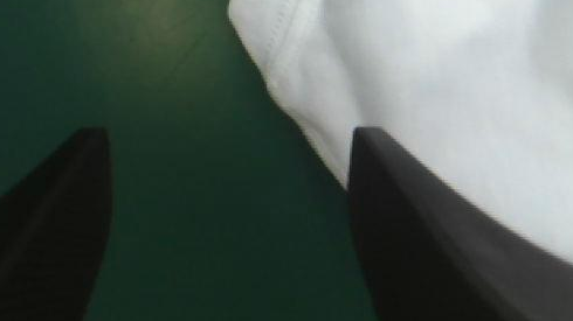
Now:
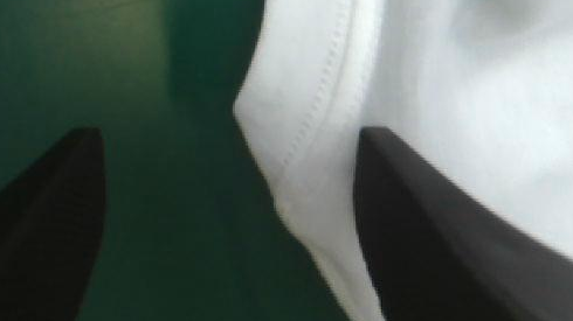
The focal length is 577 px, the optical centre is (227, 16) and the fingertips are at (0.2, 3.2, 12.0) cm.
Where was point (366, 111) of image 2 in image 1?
out of view
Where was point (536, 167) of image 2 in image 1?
[467, 31]
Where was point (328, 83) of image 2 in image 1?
out of view
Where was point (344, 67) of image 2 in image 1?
out of view
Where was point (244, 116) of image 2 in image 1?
[236, 16]
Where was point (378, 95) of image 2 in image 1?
out of view
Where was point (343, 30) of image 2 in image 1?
out of view
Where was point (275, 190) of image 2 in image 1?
[264, 72]
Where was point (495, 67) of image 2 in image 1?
out of view
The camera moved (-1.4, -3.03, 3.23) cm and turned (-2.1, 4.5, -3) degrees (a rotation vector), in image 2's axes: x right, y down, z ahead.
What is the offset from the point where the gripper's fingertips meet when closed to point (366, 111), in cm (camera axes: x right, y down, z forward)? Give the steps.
In image 1: out of view, so can't triangulate
Depth by eye ≈ 12.7 cm
Right of the camera = (x - centre x) × depth / focal length = (366 - 227) × 12.7 / 577 = 3.1 cm
Down from the camera = (y - centre y) × depth / focal length = (111 - 16) × 12.7 / 577 = 2.1 cm
Offset = (right, down, depth) - fingertips = (3.1, 2.1, 12.7) - (0.2, 3.2, 12.0) = (2.9, -1.1, 0.7) cm
Between the fingers? maybe
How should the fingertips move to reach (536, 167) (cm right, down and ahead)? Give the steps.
In image 1: (467, 31)
Lens distortion: small
With the camera's turn undone = (467, 31) rotated by (2.1, -4.5, 3) degrees = (415, 21)
Disparity in y = 21 - 167 = -146 px
Pixels from centre = 21 - 16 = 5 px
Depth = (focal length × move down - pixels from centre × move ahead) / disparity = (577 × (-3.03) - 5 × 3.23) / (-146) = (-1748.31 - 16.15) / (-146) = -1764.46 / (-146) = 12.1 cm
Right of the camera = (x - centre x) × depth / focal length = (536 - 227) × 12.1 / 577 = 6.5 cm
Down from the camera = (y - centre y) × depth / focal length = (167 - 16) × 12.1 / 577 = 3.2 cm
Offset = (right, down, depth) - fingertips = (6.5, 3.2, 12.1) - (0.2, 3.2, 12.0) = (6.3, 0.0, 0.1) cm
Between the fingers? no
